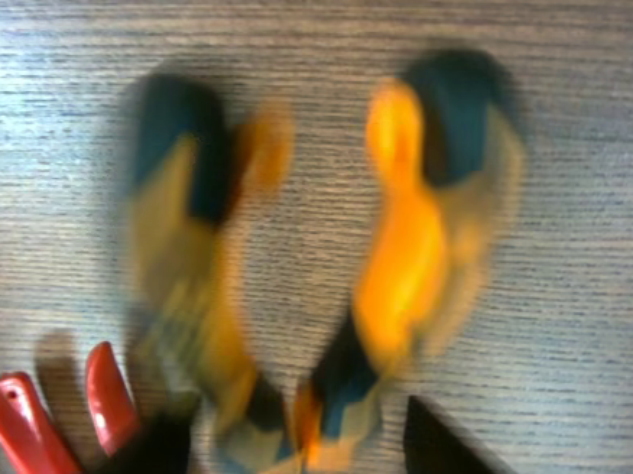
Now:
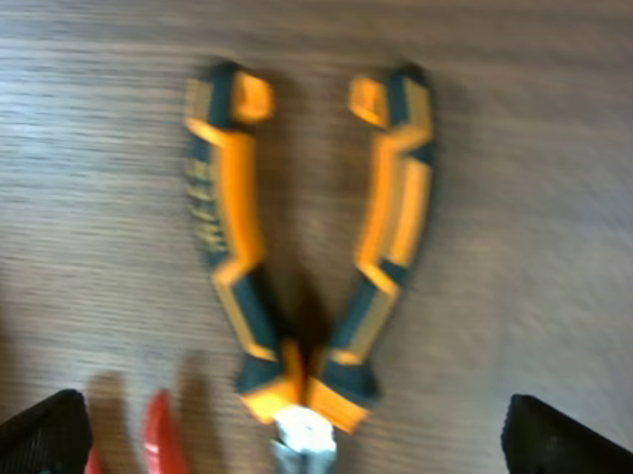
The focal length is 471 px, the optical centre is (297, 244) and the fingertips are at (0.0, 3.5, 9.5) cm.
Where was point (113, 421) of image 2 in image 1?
[61, 380]
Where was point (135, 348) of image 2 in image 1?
[75, 303]
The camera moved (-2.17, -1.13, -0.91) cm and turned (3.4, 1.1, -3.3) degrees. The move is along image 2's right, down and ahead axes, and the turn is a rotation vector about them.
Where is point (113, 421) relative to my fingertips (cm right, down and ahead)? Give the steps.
Same point in image 1: (61, 380)
Lens distortion: small
Corrected for the turn = (61, 380) rotated by (-3.4, -1.1, 3.3) degrees = (37, 398)
Parallax in x = 37 − 113 = -76 px
Pixels from centre = 37 − 297 = -260 px
Depth = (focal length × move right − pixels from centre × move ahead) ÷ parallax = (471 × (-2.17) − (-260) × (-0.91)) ÷ (-76) = (-1022.07 − 236.6) ÷ (-76) = -1258.67 ÷ (-76) = 16.6 cm
Right of the camera = (x − centre x) × depth ÷ focal length = (113 − 297) × 16.6 ÷ 471 = -6.5 cm
Down from the camera = (y − centre y) × depth ÷ focal length = (421 − 244) × 16.6 ÷ 471 = 6.2 cm
Offset = (right, down, depth) − fingertips = (-6.5, 6.2, 16.6) − (0.0, 3.5, 9.5) = (-6.5, 2.7, 7.1) cm
Between the fingers? no
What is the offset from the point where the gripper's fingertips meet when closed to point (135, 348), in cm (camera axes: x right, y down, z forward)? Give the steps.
Same point in image 1: (75, 303)
Lens distortion: small
Corrected for the turn = (75, 303) rotated by (-3.4, -1.1, 3.3) degrees = (58, 319)
Parallax in x = 58 − 135 = -77 px
Pixels from centre = 58 − 297 = -239 px
Depth = (focal length × move right − pixels from centre × move ahead) ÷ parallax = (471 × (-2.17) − (-239) × (-0.91)) ÷ (-77) = (-1022.07 − 217.49) ÷ (-77) = -1239.56 ÷ (-77) = 16.1 cm
Right of the camera = (x − centre x) × depth ÷ focal length = (135 − 297) × 16.1 ÷ 471 = -5.5 cm
Down from the camera = (y − centre y) × depth ÷ focal length = (348 − 244) × 16.1 ÷ 471 = 3.6 cm
Offset = (right, down, depth) − fingertips = (-5.5, 3.6, 16.1) − (0.0, 3.5, 9.5) = (-5.5, 0.1, 6.6) cm
Between the fingers? no
